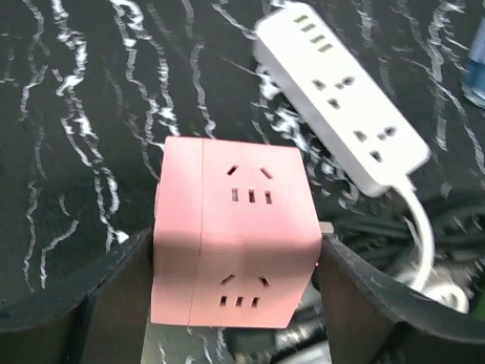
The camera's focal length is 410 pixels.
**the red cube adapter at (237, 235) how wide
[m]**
0.06 m

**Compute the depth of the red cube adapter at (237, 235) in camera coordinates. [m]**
0.14 m

